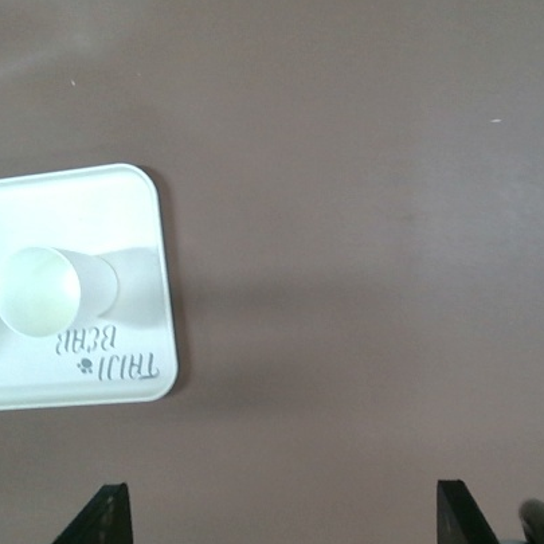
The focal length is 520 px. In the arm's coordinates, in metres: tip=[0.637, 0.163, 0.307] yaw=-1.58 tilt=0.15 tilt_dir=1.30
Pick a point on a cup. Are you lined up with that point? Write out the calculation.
Cup: at (35, 290)
Spot straight below the gripper: (351, 339)
Error right in the image ≈ -0.273 m
Error up in the image ≈ 0.048 m
Image right, in the arm's axes = (cos(yaw), sin(yaw)) = (cos(-1.58), sin(-1.58)) = (-0.009, -1.000)
Image up, in the arm's axes = (-sin(yaw), cos(yaw)) = (1.000, -0.009)
Move = error right × image right + error up × image up = -0.273 × (-0.009, -1.000) + 0.048 × (1.000, -0.009) = (0.050, 0.273) m
Target = tip + move = (0.637, 0.163) + (0.050, 0.273) = (0.687, 0.436) m
Length of the move = √(0.050² + 0.273²) = 0.278 m
Lined up (within 0.02 m)? 0.278 ≥ 0.02, so no
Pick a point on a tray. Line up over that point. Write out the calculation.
Tray: at (86, 199)
Spot straight below the gripper: (351, 339)
Error right in the image ≈ -0.247 m
Error up in the image ≈ 0.132 m
Image right, in the arm's axes = (cos(yaw), sin(yaw)) = (cos(-1.58), sin(-1.58)) = (-0.009, -1.000)
Image up, in the arm's axes = (-sin(yaw), cos(yaw)) = (1.000, -0.009)
Move = error right × image right + error up × image up = -0.247 × (-0.009, -1.000) + 0.132 × (1.000, -0.009) = (0.134, 0.246) m
Target = tip + move = (0.637, 0.163) + (0.134, 0.246) = (0.771, 0.409) m
Length of the move = √(0.134² + 0.246²) = 0.280 m
Lined up before moving (within 0.02 m)? 0.280 ≥ 0.02, so no
